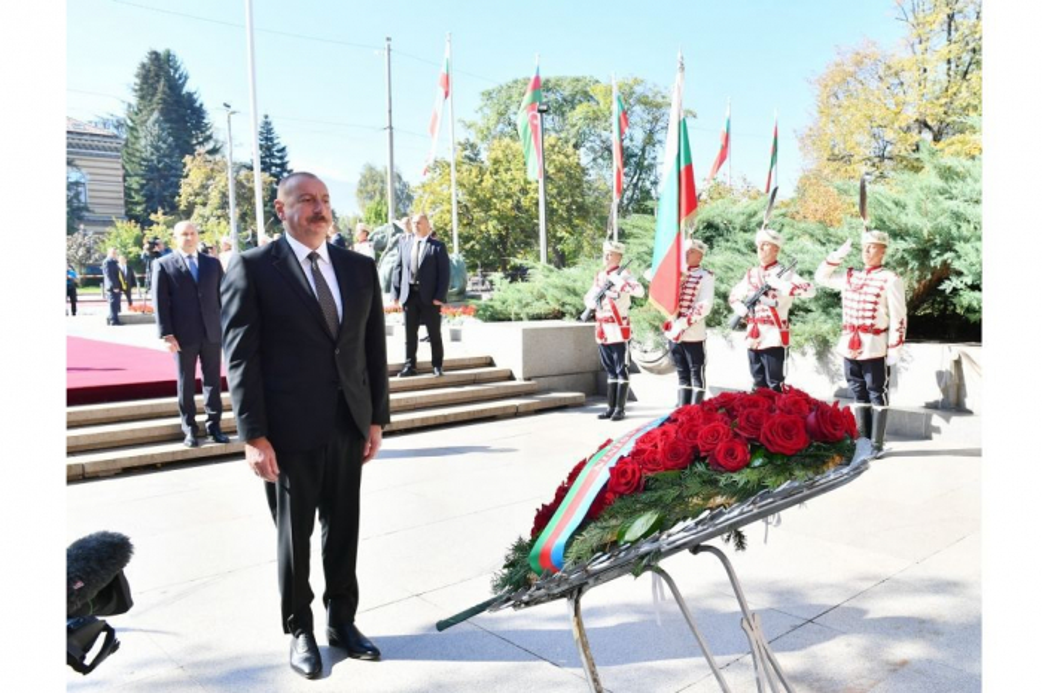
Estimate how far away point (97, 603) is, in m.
1.710
